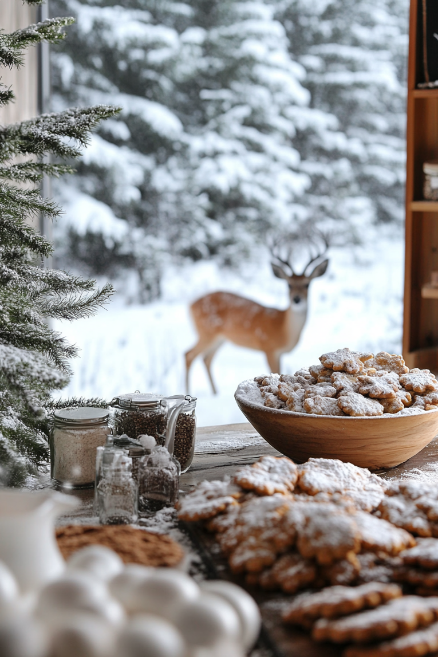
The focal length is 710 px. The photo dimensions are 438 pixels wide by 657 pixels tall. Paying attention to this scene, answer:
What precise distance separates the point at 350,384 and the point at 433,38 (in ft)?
5.15

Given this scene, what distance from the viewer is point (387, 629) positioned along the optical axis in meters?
0.56

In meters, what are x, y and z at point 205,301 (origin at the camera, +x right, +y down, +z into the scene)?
(-0.07, -0.15, 4.00)

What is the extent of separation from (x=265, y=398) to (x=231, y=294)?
2.86m

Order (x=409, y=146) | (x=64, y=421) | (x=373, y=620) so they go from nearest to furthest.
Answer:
(x=373, y=620), (x=64, y=421), (x=409, y=146)

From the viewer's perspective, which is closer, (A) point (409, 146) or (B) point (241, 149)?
(A) point (409, 146)

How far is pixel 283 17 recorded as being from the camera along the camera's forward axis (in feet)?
16.7

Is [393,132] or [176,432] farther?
[393,132]

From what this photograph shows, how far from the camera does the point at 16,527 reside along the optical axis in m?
0.55

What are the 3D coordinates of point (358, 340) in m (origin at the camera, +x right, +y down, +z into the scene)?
(1.05, 0.09, 5.36)

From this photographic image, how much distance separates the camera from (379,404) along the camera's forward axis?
42.5 inches

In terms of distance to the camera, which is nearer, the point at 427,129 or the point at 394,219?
the point at 427,129

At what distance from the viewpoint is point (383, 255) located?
5.46m

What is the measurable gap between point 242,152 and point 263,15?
937 millimetres

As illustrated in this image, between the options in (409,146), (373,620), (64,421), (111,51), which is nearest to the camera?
(373,620)

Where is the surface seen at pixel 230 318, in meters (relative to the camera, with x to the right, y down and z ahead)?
(0.06, -0.06, 3.98)

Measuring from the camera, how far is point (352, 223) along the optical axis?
5.37 meters

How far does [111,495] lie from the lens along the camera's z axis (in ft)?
2.91

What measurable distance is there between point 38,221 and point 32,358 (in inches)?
91.1

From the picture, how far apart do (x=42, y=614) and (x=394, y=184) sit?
535cm

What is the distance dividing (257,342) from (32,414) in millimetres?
3109

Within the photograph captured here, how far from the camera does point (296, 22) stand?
5124mm

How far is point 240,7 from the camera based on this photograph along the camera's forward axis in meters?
4.96
